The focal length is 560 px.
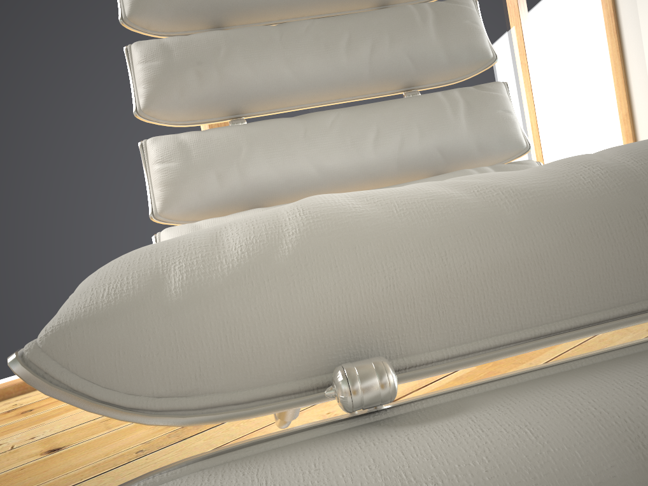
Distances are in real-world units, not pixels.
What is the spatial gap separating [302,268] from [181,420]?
3.3 inches

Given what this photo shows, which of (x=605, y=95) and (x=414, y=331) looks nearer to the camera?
(x=414, y=331)

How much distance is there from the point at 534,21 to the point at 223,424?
2.85 m

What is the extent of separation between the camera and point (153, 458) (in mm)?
990

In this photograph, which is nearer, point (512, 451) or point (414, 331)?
point (512, 451)

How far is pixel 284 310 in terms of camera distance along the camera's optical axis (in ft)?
0.84

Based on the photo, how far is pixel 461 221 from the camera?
0.28 meters

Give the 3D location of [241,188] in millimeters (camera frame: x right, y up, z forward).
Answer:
(-111, 74, 760)

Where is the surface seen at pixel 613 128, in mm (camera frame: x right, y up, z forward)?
(1793, 708, 3476)

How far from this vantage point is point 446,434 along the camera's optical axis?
0.22 m

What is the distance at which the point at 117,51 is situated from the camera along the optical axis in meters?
1.79

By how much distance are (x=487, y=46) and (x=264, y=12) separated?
356 mm

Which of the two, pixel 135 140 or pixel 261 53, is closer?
pixel 261 53

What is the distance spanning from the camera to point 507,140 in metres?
0.83

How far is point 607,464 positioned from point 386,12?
780 millimetres

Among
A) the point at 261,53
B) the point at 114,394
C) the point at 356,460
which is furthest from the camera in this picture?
the point at 261,53

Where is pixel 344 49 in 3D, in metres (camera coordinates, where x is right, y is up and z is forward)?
(0.03, 0.29, 0.83)

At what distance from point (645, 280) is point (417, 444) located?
0.15 m

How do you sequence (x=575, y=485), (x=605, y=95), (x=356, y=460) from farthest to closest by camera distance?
(x=605, y=95), (x=356, y=460), (x=575, y=485)

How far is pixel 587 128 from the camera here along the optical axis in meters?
3.31

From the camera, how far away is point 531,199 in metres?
0.29

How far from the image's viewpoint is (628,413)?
0.70 ft

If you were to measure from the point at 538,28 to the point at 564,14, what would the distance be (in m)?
0.29
